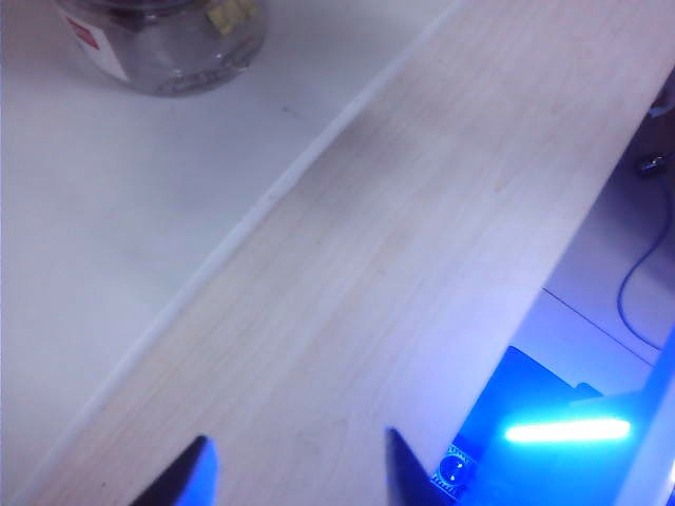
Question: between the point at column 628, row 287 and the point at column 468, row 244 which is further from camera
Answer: point at column 628, row 287

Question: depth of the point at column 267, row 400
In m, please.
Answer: 0.266

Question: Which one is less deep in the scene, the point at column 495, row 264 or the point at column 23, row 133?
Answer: point at column 23, row 133

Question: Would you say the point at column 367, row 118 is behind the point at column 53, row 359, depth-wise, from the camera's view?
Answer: yes

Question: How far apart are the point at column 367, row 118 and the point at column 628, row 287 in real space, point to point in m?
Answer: 1.104

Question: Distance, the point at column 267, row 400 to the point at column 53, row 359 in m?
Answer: 0.108

